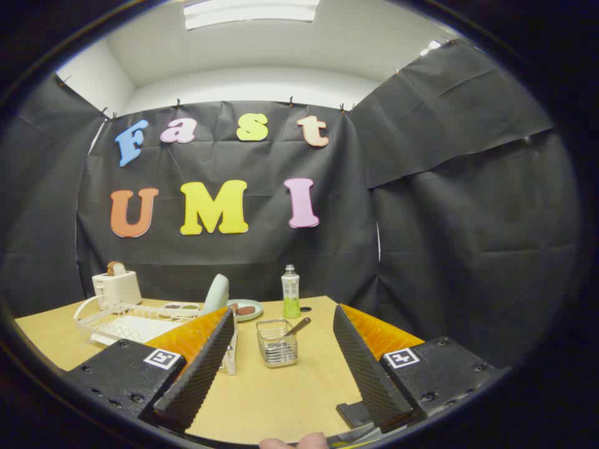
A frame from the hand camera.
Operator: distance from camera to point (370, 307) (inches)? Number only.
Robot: 39.5
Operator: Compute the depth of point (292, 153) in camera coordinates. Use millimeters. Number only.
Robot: 1046
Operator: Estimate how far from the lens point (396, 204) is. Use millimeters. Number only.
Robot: 930
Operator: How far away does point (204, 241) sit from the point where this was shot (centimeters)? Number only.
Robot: 89.8
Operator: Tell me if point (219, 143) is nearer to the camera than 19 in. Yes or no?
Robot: No
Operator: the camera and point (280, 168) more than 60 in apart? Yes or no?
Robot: No
